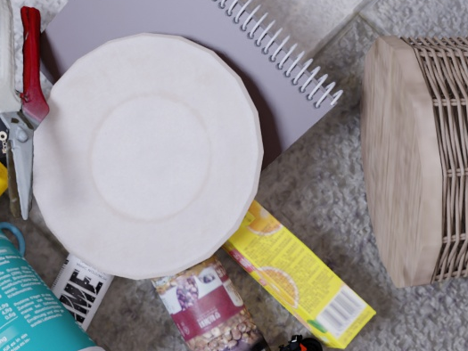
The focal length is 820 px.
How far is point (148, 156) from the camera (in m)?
0.622
